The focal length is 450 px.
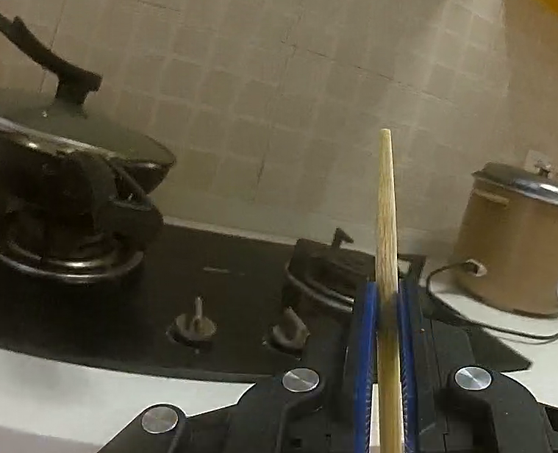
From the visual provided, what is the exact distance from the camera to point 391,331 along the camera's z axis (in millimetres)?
118

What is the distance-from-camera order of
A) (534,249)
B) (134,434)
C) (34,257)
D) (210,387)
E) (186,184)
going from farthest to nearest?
(186,184) → (534,249) → (34,257) → (210,387) → (134,434)

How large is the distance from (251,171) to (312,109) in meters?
0.166

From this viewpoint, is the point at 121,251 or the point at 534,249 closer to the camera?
the point at 121,251

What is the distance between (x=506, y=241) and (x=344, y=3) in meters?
0.539

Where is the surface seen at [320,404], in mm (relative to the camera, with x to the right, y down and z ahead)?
(7, 34, 82)

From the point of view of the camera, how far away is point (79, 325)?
384mm

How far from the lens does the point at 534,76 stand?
942 mm

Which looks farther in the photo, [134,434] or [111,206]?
[111,206]

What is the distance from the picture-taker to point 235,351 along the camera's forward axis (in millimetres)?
416

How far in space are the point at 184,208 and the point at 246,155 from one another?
0.500 ft

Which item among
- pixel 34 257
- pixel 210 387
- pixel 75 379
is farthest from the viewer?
pixel 34 257

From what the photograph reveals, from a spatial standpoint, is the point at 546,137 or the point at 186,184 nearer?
the point at 186,184

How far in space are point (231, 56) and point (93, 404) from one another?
641 millimetres

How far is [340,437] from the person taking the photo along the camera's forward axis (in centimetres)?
7.7

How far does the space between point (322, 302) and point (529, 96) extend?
2.604 feet

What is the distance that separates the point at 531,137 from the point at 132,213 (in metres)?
1.055

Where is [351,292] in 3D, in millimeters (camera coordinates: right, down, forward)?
(96, 89, 598)

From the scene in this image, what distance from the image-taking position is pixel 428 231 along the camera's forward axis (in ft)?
3.239

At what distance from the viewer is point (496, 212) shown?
2.327 feet

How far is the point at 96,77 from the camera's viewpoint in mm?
504

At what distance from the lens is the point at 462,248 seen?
78.3 cm

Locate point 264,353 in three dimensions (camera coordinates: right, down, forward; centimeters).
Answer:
(-1.8, 12.2, 42.6)
